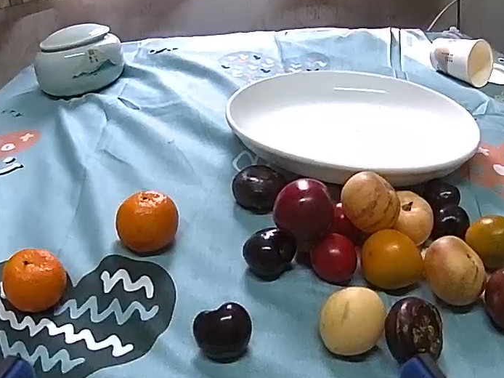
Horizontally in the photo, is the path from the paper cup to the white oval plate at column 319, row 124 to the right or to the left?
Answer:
left
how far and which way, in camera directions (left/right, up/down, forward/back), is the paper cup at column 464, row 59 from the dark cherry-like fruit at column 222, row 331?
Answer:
right: 34.5 centimeters, up: 29.4 centimeters and forward: 28.6 centimeters
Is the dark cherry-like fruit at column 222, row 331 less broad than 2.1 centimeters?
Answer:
no
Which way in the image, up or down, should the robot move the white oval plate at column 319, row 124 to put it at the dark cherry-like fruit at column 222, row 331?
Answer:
down
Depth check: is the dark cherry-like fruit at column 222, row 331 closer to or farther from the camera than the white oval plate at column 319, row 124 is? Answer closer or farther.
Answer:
closer
